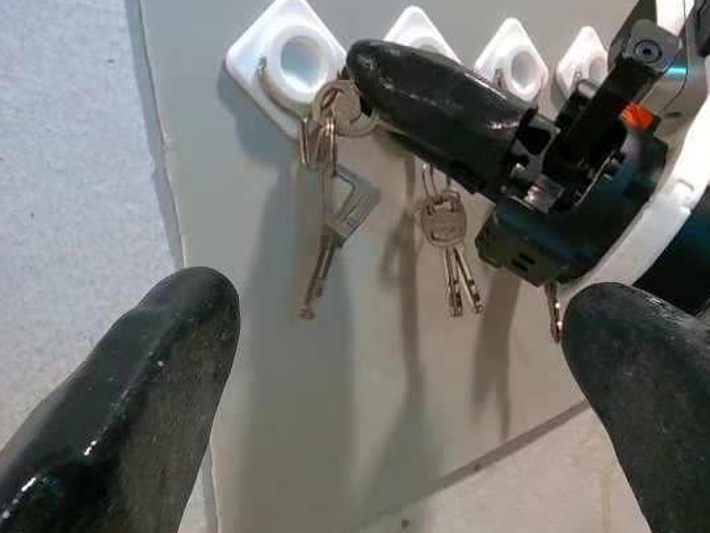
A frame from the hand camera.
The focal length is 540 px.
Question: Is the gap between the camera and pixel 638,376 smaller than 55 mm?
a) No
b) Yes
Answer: a

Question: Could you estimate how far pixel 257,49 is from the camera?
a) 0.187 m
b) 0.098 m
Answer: a

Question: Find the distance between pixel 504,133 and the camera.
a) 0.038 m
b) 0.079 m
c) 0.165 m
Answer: c

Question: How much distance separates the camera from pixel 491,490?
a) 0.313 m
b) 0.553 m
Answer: a

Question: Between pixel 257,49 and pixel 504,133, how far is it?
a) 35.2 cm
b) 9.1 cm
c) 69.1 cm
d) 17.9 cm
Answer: b

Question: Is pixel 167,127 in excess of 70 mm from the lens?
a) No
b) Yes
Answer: b

